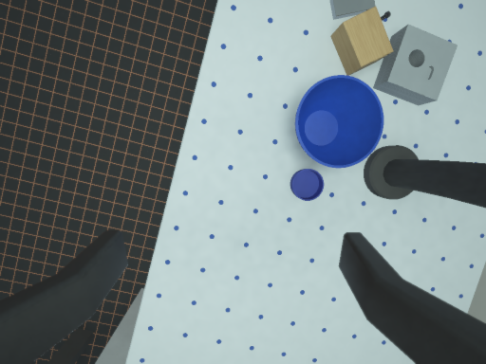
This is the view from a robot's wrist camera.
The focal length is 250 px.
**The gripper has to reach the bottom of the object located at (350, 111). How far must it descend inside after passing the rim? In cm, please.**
7 centimeters

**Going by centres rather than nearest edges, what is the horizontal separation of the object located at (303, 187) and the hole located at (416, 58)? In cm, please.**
25 centimeters

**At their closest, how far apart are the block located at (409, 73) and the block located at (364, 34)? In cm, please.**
1 centimeter

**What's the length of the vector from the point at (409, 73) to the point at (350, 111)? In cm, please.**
10 centimeters

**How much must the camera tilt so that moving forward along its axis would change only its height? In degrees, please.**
7°

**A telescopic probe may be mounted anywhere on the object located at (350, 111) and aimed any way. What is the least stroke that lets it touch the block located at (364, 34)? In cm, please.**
4 centimeters

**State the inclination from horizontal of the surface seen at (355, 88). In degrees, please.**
72°

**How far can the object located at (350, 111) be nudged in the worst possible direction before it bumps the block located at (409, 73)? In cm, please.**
5 centimeters

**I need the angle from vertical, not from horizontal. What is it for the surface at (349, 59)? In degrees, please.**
0°

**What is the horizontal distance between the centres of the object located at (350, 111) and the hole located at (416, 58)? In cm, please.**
16 centimeters

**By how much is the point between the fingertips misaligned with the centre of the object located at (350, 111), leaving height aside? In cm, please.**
18 centimeters

